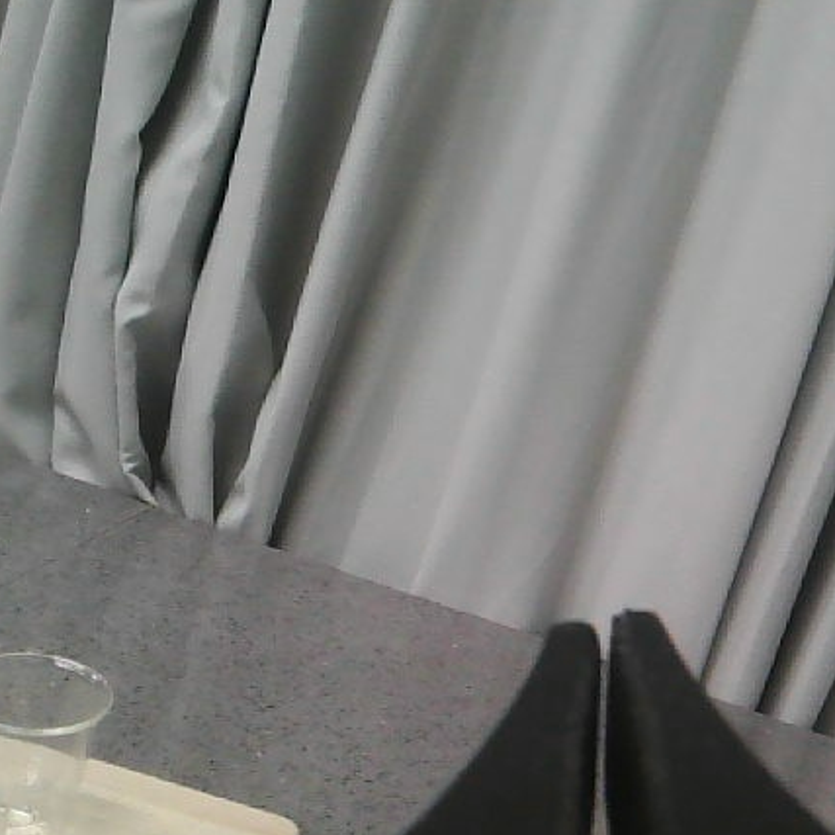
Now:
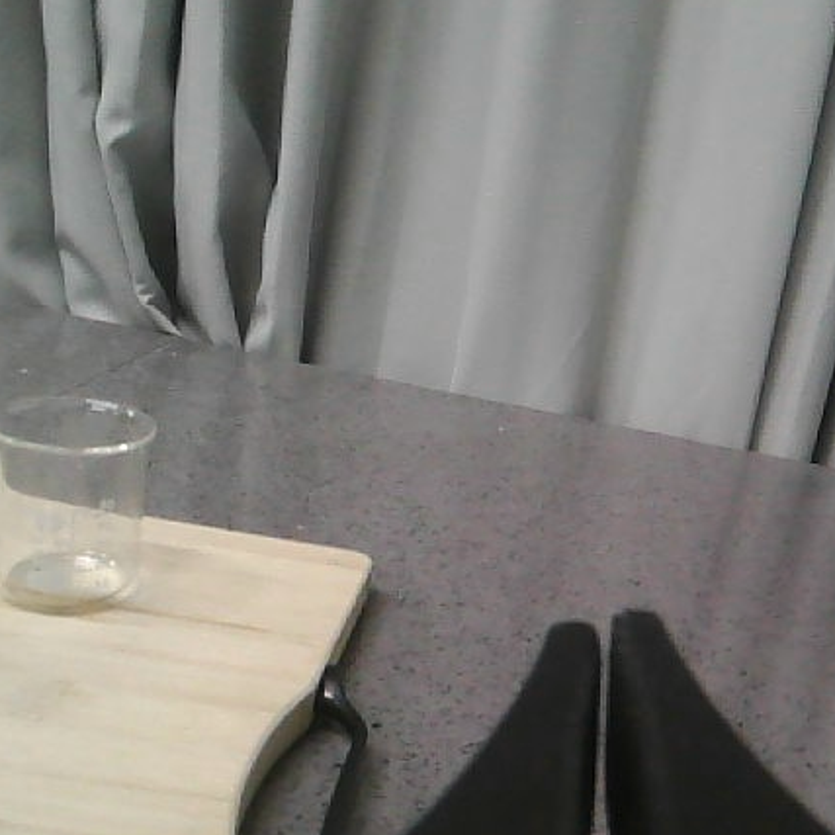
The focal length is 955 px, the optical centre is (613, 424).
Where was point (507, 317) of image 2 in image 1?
[478, 529]
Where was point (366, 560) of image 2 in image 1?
[292, 828]
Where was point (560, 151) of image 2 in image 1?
[552, 383]
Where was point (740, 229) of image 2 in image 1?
[712, 478]
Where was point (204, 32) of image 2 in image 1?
[235, 236]
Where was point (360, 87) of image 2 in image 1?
[374, 297]
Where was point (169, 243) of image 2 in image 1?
[162, 416]
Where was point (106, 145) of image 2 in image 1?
[121, 324]
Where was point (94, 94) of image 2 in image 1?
[119, 276]
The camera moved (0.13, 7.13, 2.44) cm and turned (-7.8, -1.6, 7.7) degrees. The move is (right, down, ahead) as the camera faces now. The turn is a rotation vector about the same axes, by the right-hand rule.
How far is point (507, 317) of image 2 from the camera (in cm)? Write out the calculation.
Same point in image 1: (478, 529)
Lens distortion: small
With the camera's turn undone = (478, 529) rotated by (7.8, 1.6, -7.7) degrees = (512, 414)
Shift in y = 414 − 317 = 97 px
Pixels from centre = 414 − 424 = -10 px
Depth = (focal length × move down − pixels from centre × move ahead) / shift = (955 × 7.13 − (-10) × 2.44) / 97 = (6809.15 − (-24.4)) / 97 = 6833.55 / 97 = 70.4 cm
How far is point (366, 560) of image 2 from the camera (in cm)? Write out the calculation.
Same point in image 1: (292, 828)
Lens distortion: small
With the camera's turn undone = (292, 828) rotated by (7.8, 1.6, -7.7) degrees = (381, 715)
Shift in y = 715 − 560 = 155 px
Pixels from centre = 715 − 424 = 291 px
Depth = (focal length × move down − pixels from centre × move ahead) / shift = (955 × 7.13 − 291 × 2.44) / 155 = (6809.15 − 710.04) / 155 = 6099.11 / 155 = 39.3 cm
